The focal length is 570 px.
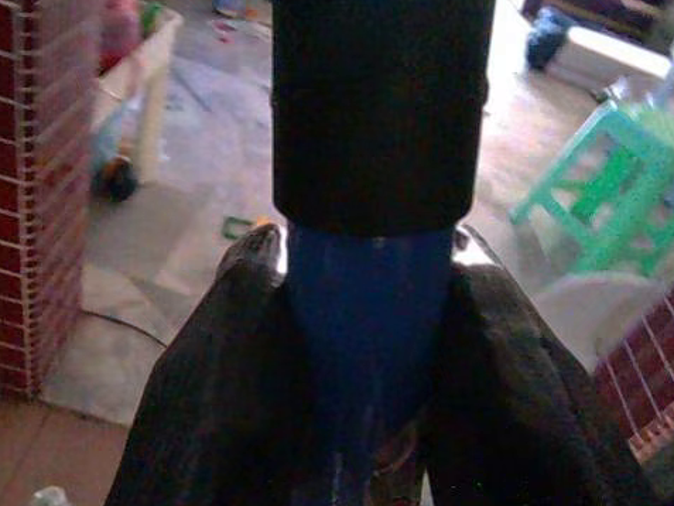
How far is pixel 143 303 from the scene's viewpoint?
1.011 m

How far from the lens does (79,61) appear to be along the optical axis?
23.25 inches

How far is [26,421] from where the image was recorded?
2.671ft

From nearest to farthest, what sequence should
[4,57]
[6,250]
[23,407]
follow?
[4,57] < [6,250] < [23,407]

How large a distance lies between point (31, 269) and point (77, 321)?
300mm

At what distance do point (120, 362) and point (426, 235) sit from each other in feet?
3.096

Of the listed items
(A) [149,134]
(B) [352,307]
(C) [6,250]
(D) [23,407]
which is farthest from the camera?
(A) [149,134]

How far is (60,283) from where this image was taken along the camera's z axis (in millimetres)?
783

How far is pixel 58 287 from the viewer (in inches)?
30.79

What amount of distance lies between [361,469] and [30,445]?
869mm

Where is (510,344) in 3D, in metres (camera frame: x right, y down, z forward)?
(0.019, 0.010, 0.066)

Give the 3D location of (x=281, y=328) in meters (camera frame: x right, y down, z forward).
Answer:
(-0.007, 0.009, 0.070)

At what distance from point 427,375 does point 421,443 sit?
0.037 ft

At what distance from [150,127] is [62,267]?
0.478 m

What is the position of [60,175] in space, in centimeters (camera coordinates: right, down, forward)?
(-32.3, -9.0, 64.6)

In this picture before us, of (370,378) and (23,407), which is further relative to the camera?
(23,407)

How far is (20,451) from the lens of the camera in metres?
0.786

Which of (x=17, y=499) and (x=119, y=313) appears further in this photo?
(x=119, y=313)

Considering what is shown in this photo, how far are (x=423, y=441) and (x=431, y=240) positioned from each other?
0.031 metres

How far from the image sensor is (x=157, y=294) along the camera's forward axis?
103.4 cm

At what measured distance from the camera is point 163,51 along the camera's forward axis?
104.0cm

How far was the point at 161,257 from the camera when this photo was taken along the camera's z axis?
1.101 meters

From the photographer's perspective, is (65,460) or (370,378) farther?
(65,460)
